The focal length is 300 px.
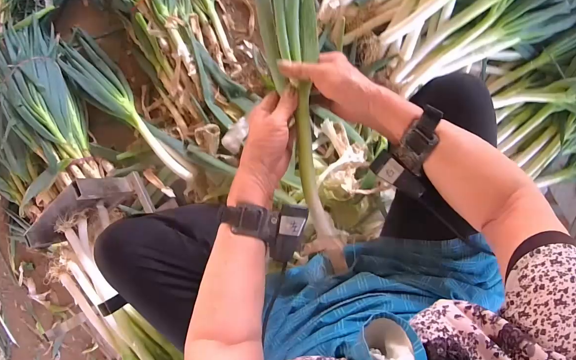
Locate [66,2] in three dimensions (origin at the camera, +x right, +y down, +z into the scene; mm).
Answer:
(-907, -756, 848)

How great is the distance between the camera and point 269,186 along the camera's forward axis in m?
0.360

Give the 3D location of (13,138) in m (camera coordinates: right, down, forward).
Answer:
(-0.936, -0.147, 0.712)

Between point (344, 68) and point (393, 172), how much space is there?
135 mm

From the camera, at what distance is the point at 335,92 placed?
343mm

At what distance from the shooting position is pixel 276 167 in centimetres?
36.6

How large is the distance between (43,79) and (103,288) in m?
0.727

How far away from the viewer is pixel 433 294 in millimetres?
320

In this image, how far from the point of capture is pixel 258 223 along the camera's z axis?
336mm

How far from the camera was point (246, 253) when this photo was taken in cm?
32.4

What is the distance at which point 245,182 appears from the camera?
0.351 metres

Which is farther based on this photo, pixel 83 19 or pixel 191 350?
pixel 83 19

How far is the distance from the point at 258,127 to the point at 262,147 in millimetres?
29

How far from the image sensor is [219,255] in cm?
32.3

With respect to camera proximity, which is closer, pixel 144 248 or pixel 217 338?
pixel 217 338

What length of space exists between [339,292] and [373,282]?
0.043 meters

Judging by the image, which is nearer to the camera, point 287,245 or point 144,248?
point 287,245

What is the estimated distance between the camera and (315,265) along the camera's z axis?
1.579 ft

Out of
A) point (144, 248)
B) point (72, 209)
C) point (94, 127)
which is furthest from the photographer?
point (94, 127)

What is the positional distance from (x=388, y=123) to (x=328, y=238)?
0.164m

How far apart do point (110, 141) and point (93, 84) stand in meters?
0.211

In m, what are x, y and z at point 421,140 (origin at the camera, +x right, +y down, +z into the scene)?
(0.145, -0.043, 0.303)

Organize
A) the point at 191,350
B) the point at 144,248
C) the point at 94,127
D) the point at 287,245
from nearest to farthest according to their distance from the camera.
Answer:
the point at 191,350, the point at 287,245, the point at 144,248, the point at 94,127
